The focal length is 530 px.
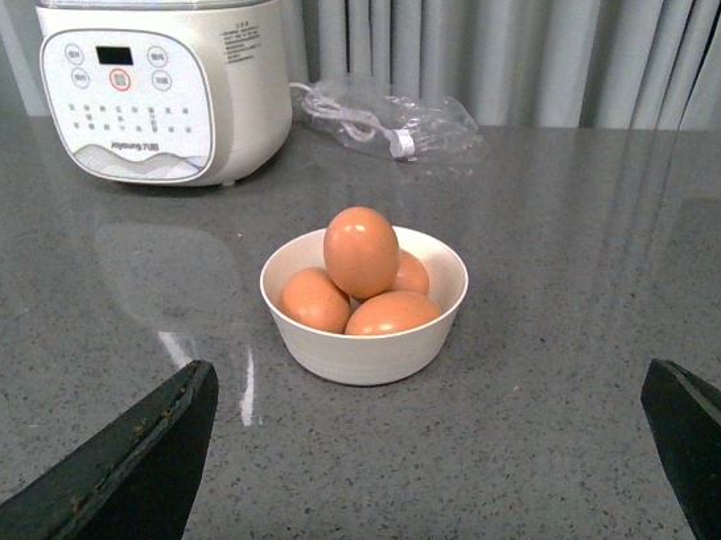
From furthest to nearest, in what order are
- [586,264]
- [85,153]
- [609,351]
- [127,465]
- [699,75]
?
[699,75] > [85,153] > [586,264] > [609,351] > [127,465]

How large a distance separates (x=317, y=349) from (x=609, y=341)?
18.3cm

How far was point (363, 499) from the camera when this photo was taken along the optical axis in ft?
0.77

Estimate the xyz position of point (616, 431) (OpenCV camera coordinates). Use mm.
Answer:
(130, 82, 264)

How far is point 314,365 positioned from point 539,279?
18.8 cm

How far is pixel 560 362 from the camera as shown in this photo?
0.31m

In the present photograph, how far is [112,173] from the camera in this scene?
0.49 meters

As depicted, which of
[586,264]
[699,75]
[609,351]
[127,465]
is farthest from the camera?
[699,75]

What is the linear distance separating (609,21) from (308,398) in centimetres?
63.3

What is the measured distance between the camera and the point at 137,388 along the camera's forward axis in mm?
294

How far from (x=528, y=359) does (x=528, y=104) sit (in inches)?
20.50

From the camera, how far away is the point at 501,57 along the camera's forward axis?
26.41 inches

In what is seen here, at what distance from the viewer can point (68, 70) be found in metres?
0.45

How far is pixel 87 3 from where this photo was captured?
0.43 metres

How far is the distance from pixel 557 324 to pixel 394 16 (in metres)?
0.48

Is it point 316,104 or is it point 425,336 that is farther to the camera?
point 316,104

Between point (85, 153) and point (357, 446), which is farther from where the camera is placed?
point (85, 153)

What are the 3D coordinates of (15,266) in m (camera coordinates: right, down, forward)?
(-0.264, -0.003, 0.408)

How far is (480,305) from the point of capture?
356mm

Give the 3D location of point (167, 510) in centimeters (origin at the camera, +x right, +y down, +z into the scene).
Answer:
(-3.1, 3.9, 8.6)

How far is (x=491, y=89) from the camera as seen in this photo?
69.7 cm

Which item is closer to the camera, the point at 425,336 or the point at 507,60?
the point at 425,336

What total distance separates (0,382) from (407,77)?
56.7cm
